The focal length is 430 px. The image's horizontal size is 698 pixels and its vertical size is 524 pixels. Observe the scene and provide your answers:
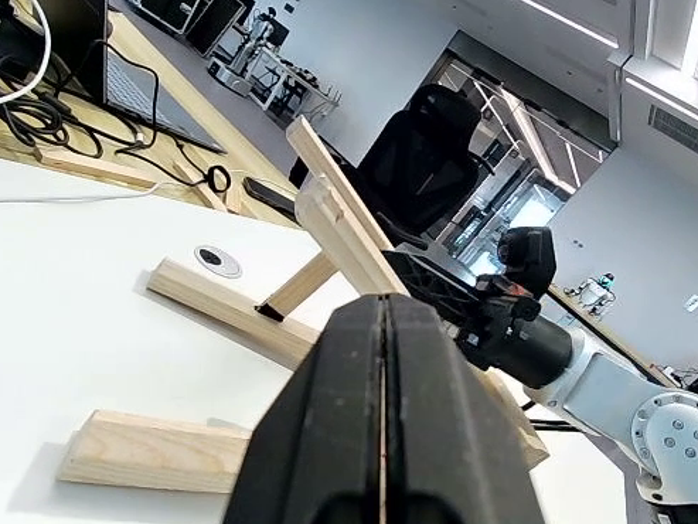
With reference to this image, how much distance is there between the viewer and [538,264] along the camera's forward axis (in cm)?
27.8

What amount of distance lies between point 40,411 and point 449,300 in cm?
25.3

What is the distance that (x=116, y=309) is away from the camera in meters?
0.360

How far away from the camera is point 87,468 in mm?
231

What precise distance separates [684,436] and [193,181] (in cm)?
67.7

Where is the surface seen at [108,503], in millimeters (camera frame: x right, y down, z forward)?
(-127, 129, 231)

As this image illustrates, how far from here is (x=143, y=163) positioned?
64.7cm

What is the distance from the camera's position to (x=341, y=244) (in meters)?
0.264

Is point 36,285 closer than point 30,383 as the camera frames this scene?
No

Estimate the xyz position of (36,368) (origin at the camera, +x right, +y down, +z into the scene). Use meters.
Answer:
(-0.189, 0.066, 0.274)

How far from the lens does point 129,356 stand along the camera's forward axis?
1.066 ft

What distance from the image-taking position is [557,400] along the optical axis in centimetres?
28.5

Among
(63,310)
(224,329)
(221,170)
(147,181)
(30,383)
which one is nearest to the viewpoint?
(30,383)

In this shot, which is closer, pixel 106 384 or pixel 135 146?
pixel 106 384

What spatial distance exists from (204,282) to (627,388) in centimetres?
37.3

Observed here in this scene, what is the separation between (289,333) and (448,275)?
0.203 meters

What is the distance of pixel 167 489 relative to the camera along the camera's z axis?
25.3 cm

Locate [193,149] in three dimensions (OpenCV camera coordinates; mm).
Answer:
(-281, -202, 830)

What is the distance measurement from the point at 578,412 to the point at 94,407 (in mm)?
318

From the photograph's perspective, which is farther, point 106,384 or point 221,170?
point 221,170

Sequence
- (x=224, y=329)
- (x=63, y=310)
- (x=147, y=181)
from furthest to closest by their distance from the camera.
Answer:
1. (x=147, y=181)
2. (x=224, y=329)
3. (x=63, y=310)

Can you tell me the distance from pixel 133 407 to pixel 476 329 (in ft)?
0.769

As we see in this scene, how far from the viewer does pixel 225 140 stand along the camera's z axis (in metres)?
1.012
